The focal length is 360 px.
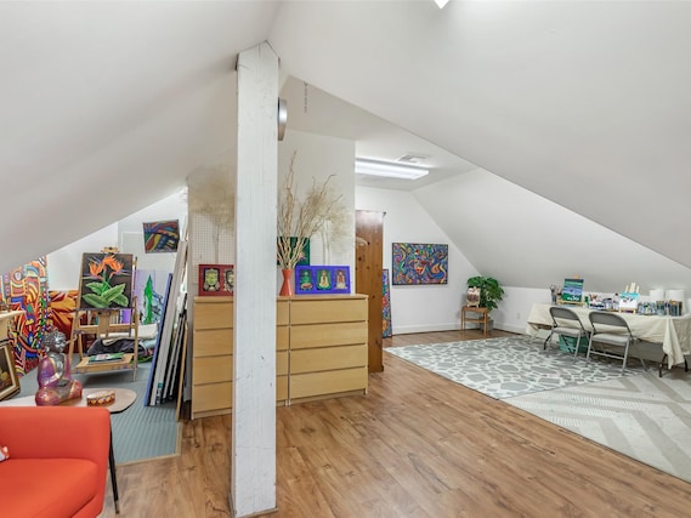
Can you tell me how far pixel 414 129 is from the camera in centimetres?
221

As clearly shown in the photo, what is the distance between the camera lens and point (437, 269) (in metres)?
7.08

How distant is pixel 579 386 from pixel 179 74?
182 inches

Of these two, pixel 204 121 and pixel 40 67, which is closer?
pixel 40 67

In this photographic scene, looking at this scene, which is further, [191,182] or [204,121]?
[191,182]

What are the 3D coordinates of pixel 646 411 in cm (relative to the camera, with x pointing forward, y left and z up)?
(319, -273, -139)

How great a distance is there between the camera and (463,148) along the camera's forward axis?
208 cm

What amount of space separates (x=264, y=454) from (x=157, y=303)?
4755 mm

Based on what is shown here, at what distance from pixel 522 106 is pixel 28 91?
166cm

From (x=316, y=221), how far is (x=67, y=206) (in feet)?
7.18

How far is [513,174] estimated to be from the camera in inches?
79.1

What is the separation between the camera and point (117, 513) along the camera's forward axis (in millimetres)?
1869

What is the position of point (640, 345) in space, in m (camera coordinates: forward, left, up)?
(5.05, -4.23, -1.24)

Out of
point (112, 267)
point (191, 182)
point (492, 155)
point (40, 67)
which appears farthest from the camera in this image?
point (112, 267)

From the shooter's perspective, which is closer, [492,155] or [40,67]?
[40,67]

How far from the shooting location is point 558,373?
438 centimetres

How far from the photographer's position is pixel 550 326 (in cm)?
555

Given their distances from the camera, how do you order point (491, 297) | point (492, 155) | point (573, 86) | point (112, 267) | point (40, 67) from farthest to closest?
point (491, 297) → point (112, 267) → point (492, 155) → point (573, 86) → point (40, 67)

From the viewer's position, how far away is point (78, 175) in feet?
6.24

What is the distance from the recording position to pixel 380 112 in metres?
2.24

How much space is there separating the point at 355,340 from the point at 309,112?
2.30m

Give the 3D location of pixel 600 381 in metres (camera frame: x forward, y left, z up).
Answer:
(4.07, -2.95, -1.42)

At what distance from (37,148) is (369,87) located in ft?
5.08
